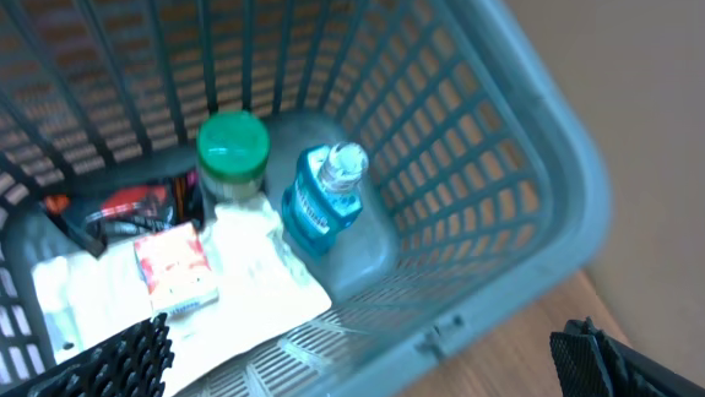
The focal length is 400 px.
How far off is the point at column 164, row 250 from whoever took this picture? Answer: 35.1 cm
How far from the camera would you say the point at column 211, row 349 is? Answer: 35.2 cm
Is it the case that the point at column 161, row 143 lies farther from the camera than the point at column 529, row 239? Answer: yes
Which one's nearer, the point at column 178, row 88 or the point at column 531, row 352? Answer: the point at column 178, row 88
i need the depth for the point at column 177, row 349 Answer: 34.8 cm
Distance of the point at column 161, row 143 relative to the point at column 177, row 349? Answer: 20.3 cm
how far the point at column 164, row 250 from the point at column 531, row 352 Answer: 46.4 cm
